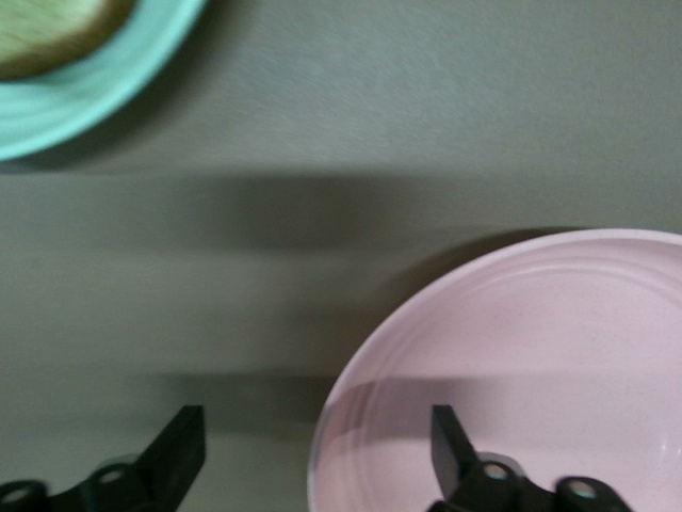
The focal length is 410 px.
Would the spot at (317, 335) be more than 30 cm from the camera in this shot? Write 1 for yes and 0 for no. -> 0
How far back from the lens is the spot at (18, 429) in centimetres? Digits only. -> 17.6
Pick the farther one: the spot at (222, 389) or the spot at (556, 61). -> spot at (222, 389)
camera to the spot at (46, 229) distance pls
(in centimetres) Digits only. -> 15.4
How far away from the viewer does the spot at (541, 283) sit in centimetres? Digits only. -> 15.0
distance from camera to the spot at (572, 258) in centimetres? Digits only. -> 14.5
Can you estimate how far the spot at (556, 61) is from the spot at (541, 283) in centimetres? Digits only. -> 7.7
